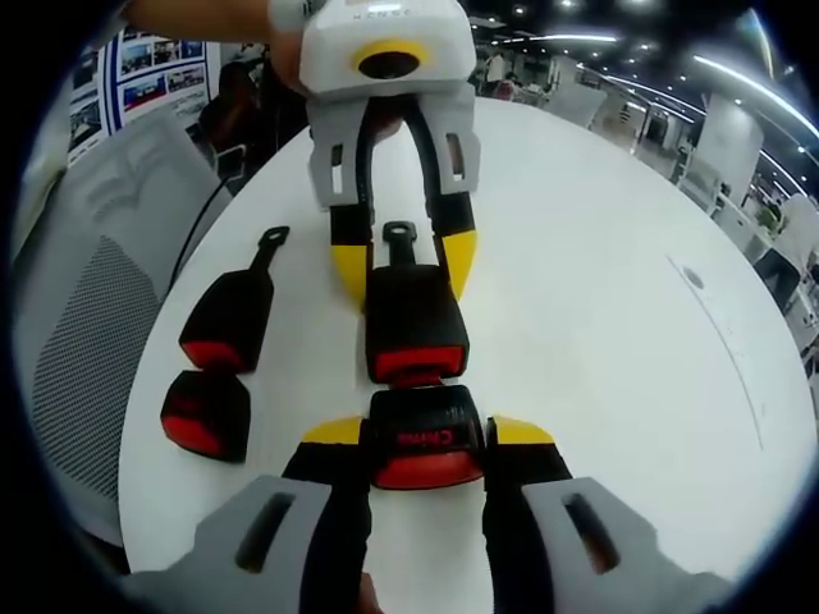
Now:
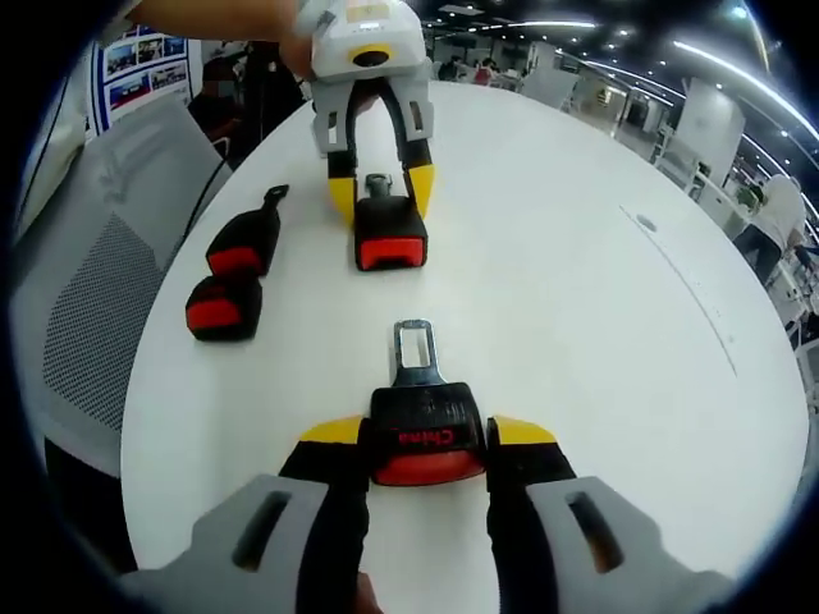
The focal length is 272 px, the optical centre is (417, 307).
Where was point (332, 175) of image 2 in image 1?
[335, 240]
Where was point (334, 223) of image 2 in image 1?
[341, 295]
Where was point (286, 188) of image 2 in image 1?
[285, 231]
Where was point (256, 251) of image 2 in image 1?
[233, 347]
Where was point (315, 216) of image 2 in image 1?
[317, 278]
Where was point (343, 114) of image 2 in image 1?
[352, 149]
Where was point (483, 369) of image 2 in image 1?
hidden
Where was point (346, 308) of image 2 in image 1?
hidden
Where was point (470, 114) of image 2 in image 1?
[500, 135]
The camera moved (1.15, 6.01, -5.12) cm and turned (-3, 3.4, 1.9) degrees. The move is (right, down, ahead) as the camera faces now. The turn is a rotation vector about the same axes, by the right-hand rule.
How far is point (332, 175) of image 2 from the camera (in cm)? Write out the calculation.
Match in image 1: (335, 240)
Lens distortion: too large to triangulate
Depth by eye ≈ 18.9 cm
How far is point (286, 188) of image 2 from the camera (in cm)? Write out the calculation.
Match in image 1: (285, 231)
Lens distortion: too large to triangulate
Depth by eye ≈ 26.8 cm
